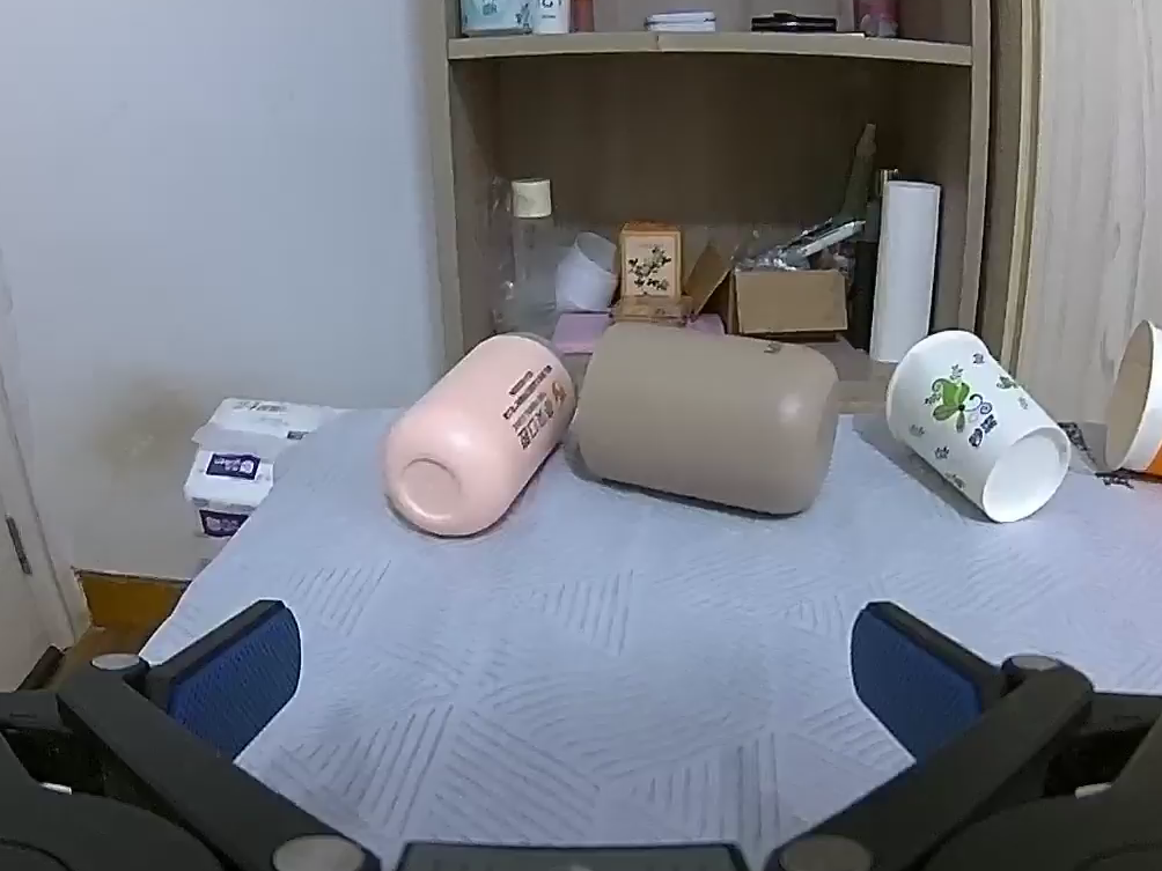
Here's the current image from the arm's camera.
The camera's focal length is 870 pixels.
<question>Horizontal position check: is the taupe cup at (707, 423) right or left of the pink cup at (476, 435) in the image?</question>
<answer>Right.</answer>
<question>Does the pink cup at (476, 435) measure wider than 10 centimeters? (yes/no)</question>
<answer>No.</answer>
